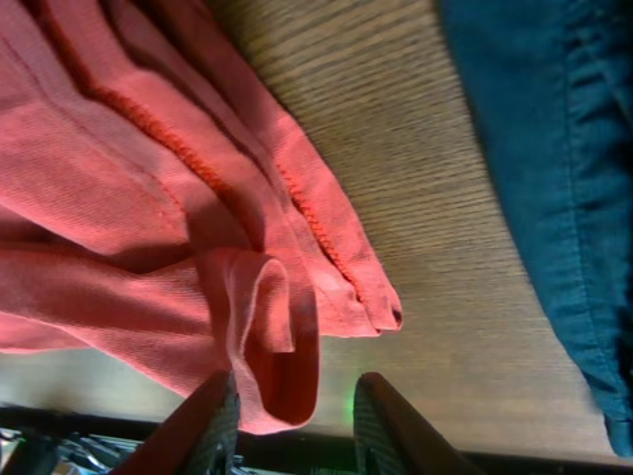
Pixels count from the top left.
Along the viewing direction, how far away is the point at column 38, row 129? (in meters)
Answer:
0.107 meters
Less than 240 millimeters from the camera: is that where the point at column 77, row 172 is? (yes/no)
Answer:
yes
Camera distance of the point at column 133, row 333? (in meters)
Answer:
0.142 meters
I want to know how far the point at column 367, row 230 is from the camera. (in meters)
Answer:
0.140 meters
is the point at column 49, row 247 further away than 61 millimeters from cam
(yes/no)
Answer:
yes
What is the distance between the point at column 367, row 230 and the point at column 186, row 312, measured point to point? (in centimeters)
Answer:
6.5 centimeters
